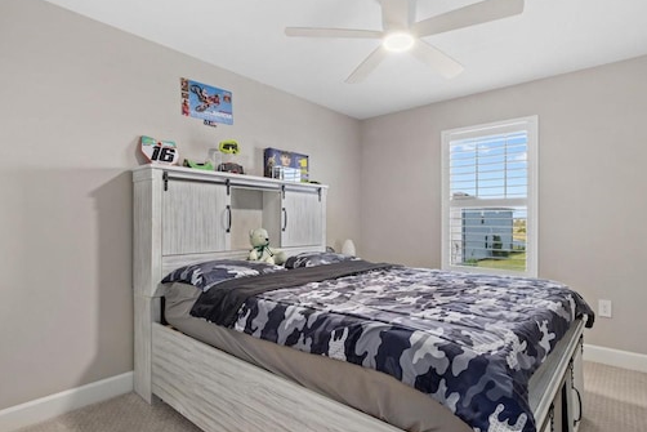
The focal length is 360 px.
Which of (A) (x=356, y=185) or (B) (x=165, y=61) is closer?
(B) (x=165, y=61)

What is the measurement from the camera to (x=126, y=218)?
2.59 metres

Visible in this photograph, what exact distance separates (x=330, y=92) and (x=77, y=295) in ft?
8.89

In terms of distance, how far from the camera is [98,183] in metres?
2.47

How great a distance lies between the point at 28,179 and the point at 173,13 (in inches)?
51.7

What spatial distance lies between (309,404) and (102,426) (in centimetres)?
150

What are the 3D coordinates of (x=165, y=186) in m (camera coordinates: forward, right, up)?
(2.46, -1.03, 0.19)

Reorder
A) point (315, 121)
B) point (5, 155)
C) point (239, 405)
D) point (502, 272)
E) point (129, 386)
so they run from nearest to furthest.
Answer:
point (239, 405) → point (5, 155) → point (129, 386) → point (502, 272) → point (315, 121)

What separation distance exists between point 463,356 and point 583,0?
2280mm

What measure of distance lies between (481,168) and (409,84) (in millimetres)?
1102

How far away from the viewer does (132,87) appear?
2.65 metres

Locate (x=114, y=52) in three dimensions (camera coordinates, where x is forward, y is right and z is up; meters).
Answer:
(2.58, -1.39, 1.09)

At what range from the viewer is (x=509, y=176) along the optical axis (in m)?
3.36

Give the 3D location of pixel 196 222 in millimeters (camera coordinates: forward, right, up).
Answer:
(2621, -888, -55)

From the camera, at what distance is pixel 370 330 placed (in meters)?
1.22

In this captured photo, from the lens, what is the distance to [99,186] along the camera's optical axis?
8.12 feet

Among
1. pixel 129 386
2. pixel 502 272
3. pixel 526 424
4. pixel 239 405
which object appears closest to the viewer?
pixel 526 424

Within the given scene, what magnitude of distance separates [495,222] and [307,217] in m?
1.86

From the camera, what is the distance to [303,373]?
1.39m

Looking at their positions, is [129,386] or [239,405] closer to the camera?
[239,405]

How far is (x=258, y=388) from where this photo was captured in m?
1.56

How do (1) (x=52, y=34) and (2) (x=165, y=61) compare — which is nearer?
(1) (x=52, y=34)

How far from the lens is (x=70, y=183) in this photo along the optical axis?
92.7 inches
